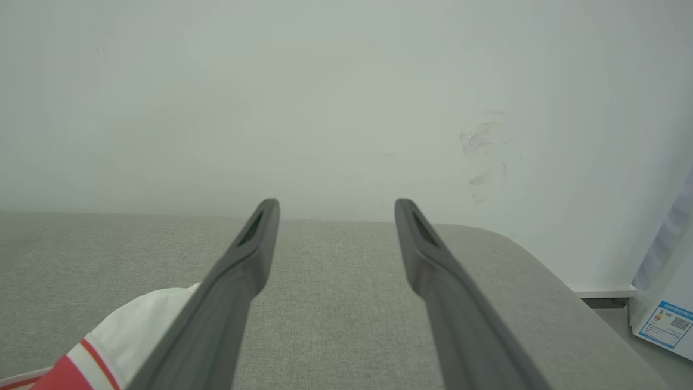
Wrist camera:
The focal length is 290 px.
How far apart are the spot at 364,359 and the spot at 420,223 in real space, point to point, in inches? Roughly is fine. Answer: 8 inches.
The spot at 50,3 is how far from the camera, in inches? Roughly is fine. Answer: 18 inches.
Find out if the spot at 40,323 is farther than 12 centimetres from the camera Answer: Yes.
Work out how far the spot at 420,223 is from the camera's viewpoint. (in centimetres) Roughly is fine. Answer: 9 centimetres.
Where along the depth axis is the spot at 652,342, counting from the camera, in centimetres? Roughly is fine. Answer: 76 centimetres.
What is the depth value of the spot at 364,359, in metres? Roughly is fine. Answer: 0.24 metres.
